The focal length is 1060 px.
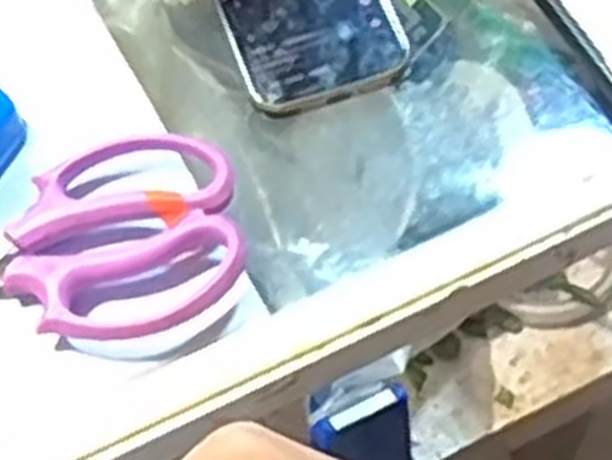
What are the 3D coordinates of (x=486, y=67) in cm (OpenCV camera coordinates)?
(9.5, -8.5, 56.2)

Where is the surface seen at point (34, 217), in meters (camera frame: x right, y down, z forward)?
(-0.108, -0.005, 0.425)

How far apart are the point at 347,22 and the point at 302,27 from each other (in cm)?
2.0

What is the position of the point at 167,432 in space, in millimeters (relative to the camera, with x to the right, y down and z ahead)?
(-51, 74, 390)

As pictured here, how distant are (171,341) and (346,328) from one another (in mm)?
67

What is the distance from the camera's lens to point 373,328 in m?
0.406

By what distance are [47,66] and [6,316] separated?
0.443 feet

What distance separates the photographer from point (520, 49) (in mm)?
556

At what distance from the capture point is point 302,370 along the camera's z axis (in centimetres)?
39.9

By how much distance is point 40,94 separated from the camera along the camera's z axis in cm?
48.4

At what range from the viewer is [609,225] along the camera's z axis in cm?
42.6

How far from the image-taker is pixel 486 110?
55.3cm

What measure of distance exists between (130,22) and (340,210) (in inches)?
6.29

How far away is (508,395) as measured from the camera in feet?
1.820

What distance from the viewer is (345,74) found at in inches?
18.00

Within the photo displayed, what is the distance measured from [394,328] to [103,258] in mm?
115

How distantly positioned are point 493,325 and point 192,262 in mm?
217

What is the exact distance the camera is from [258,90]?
1.493ft
